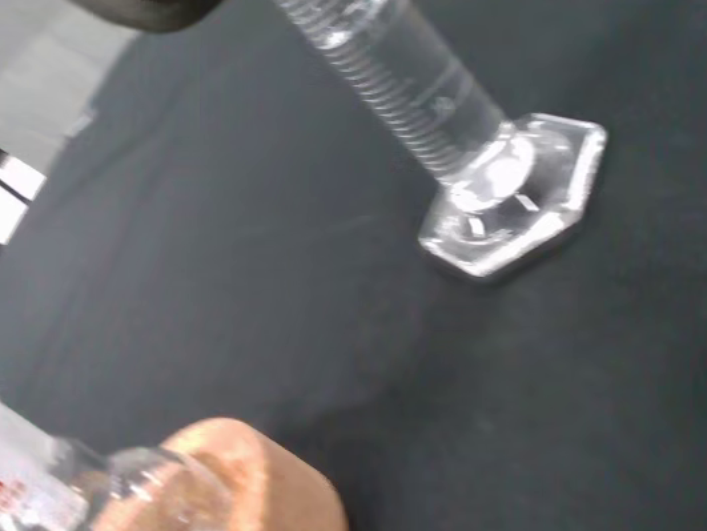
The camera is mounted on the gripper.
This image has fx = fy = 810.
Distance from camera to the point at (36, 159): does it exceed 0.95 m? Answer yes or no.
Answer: Yes
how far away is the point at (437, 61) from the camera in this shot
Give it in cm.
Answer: 21.9 cm
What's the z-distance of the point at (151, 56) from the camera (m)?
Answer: 0.790 m
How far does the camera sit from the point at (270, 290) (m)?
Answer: 0.323 m
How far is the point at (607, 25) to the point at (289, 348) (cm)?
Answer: 15.4 cm
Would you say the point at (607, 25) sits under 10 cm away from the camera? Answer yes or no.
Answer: No
